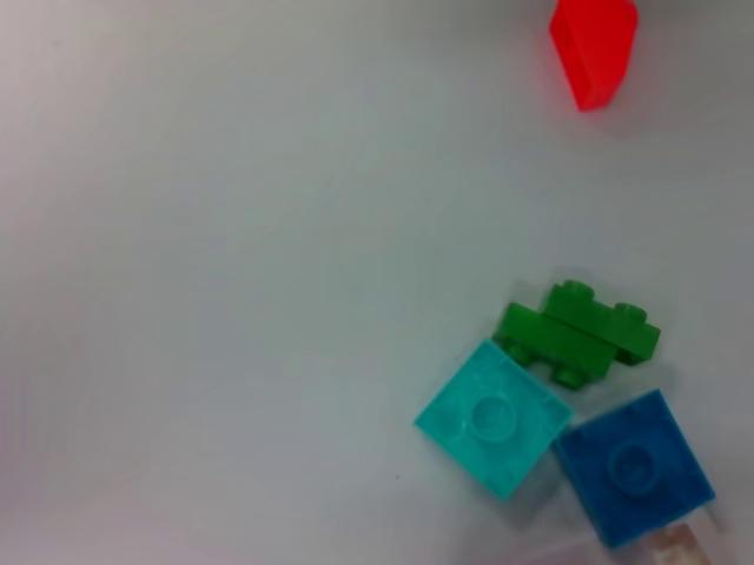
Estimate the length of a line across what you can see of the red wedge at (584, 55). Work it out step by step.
Actual span ≈ 2.2 cm
Edge pixels: (559, 55), (630, 55)
Span in pixels = 630 - 559 = 71 px
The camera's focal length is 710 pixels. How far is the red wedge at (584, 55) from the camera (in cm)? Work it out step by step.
Distance from the camera = focal length · actual span / span in pixels = 710 · 2.2 / 71 = 22.0 cm
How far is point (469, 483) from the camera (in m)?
0.199
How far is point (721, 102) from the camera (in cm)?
22.5
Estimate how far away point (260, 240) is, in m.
0.215
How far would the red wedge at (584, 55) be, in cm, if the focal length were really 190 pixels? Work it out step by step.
Distance from the camera = focal length · actual span / span in pixels = 190 · 2.2 / 71 = 5.9 cm
